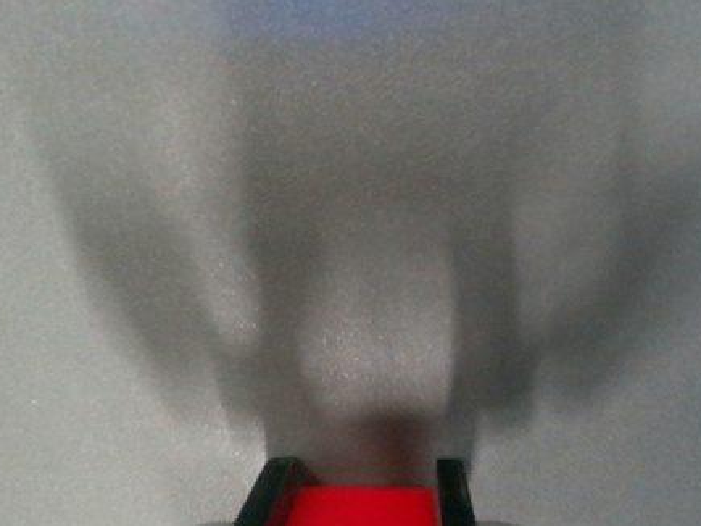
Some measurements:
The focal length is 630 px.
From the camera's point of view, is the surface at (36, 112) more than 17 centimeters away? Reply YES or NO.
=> NO
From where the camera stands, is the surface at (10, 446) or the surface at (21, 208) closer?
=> the surface at (21, 208)
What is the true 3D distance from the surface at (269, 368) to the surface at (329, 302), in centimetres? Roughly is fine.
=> approximately 2 centimeters
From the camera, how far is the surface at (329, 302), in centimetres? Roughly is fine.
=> approximately 14 centimeters
